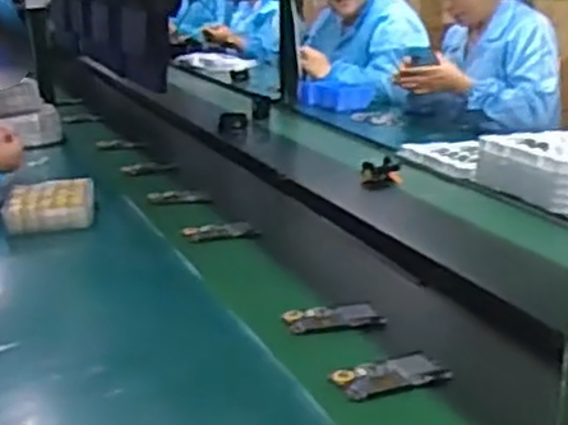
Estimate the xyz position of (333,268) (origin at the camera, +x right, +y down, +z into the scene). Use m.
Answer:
(0.072, 0.082, 1.231)

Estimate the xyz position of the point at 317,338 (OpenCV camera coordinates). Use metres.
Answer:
(0.039, 0.150, 0.998)

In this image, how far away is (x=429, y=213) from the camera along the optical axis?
5.163 feet

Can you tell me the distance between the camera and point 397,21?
257.4cm

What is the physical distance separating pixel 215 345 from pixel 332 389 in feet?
0.517

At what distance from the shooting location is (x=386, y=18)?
8.471 feet

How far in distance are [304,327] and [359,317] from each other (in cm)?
7.1

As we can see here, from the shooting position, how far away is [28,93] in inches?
77.59

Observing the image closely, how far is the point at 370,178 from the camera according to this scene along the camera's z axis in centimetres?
169.7

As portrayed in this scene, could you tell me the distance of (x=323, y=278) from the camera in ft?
3.934

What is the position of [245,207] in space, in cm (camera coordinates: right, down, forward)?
(-7.2, -0.8, 158.5)

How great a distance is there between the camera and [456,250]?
1.387m

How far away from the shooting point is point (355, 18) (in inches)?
109.89

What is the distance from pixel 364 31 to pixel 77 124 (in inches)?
37.34

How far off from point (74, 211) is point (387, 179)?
24.60 inches

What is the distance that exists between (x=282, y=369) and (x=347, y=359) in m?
0.086

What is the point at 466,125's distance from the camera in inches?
89.13

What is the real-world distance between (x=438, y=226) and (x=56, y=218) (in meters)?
0.643
